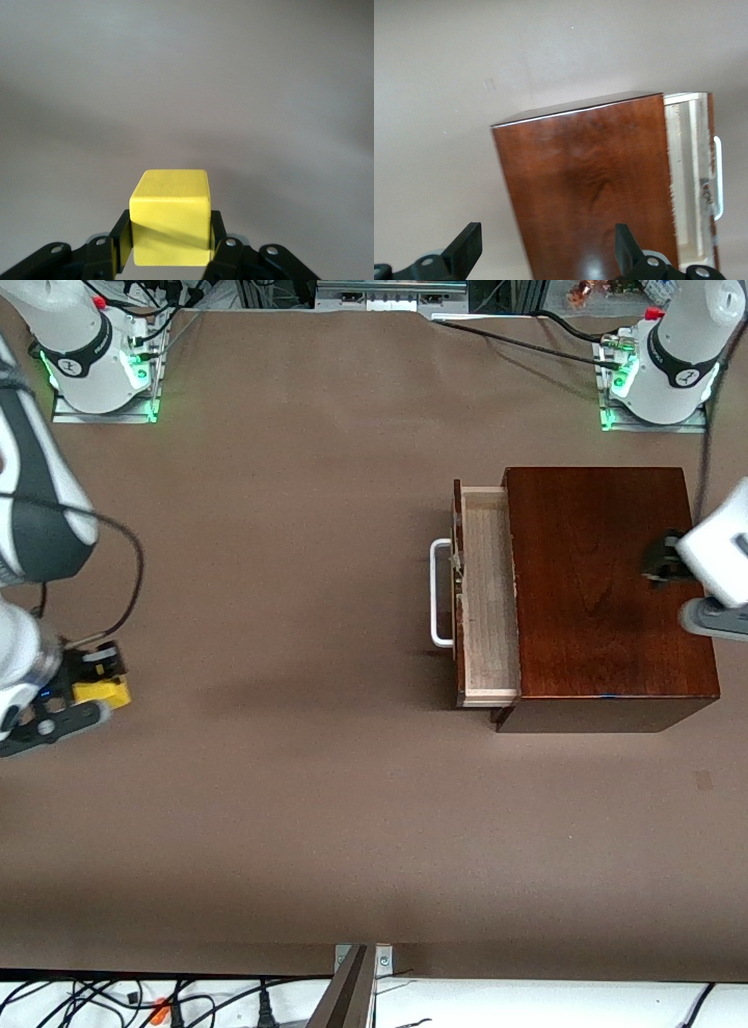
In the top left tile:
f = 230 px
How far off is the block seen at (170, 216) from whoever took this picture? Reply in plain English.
I'd estimate 13.6 cm.
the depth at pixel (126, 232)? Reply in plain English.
Roughly 13.4 cm.
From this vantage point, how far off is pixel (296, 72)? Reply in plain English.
About 31.8 cm.
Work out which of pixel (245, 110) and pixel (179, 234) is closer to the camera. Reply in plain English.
Pixel (179, 234) is closer.
